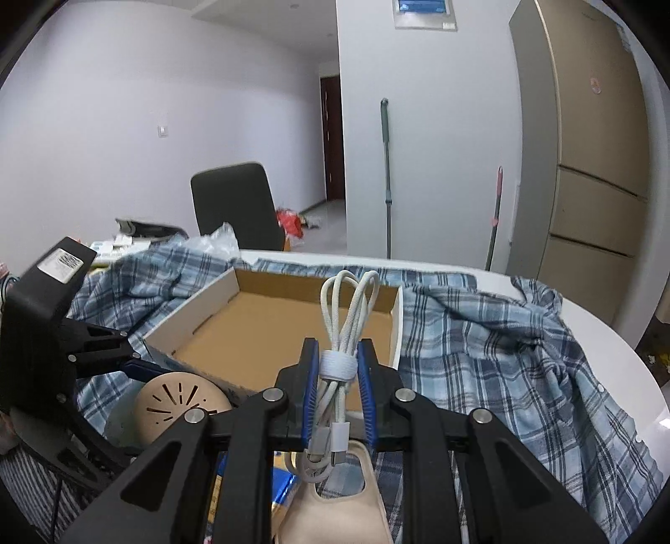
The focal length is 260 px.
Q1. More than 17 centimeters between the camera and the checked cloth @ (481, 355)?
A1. yes

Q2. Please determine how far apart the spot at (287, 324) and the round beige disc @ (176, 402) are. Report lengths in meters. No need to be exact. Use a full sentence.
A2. The actual distance between the spot at (287, 324) and the round beige disc @ (176, 402) is close to 0.17 meters.

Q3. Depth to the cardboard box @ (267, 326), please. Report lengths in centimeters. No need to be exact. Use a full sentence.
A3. The cardboard box @ (267, 326) appears at a camera distance of 30 centimeters.

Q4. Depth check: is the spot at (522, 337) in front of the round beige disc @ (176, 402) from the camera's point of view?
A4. no

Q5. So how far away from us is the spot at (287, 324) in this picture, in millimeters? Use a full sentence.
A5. The camera is separated from the spot at (287, 324) by 299 millimeters.

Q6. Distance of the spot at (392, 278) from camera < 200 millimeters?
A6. no

